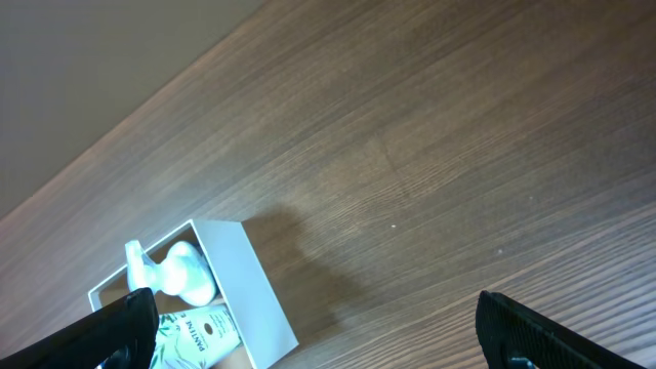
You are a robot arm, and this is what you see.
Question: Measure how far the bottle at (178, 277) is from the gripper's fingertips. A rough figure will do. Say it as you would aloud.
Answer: three hundred seven millimetres

